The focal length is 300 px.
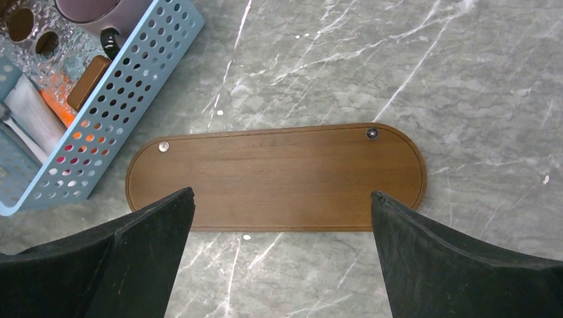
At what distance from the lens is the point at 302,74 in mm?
328

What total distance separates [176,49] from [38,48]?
0.144 m

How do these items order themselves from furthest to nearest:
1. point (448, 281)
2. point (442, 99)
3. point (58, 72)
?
point (58, 72) > point (442, 99) > point (448, 281)

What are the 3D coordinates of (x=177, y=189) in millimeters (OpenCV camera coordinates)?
(-109, 32, 320)

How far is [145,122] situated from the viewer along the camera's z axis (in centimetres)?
36.9

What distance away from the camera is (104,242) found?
82 mm

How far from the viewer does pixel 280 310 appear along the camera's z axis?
1.010ft

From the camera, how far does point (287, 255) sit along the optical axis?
0.312 metres

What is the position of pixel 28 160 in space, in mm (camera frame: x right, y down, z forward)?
(-316, 2, 382)

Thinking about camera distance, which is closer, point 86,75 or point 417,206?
point 417,206

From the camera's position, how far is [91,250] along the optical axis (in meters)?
0.077

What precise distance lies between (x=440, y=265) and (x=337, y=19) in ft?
1.012

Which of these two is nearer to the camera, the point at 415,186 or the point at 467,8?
the point at 415,186

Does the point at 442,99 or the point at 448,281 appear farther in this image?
the point at 442,99

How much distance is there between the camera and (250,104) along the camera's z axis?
13.35 inches

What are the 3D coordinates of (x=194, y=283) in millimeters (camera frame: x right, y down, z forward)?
(-96, 137, 333)

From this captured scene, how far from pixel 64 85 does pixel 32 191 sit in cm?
11.1

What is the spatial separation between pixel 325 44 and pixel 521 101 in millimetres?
200

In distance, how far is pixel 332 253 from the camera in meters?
0.301

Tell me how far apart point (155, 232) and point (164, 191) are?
22.7 cm

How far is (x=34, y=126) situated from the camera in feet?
1.236

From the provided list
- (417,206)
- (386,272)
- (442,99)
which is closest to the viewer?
(386,272)

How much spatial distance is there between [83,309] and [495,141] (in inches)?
12.87
